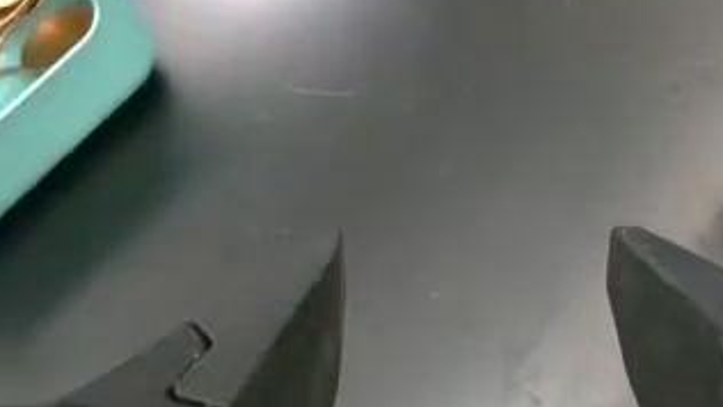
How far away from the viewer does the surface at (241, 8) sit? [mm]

431mm

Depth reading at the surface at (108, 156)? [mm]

387mm

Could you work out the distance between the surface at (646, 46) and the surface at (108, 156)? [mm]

271mm

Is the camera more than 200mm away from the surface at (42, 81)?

yep

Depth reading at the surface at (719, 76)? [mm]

311mm

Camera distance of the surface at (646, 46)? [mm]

332mm

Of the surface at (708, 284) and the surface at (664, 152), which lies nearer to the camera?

the surface at (708, 284)

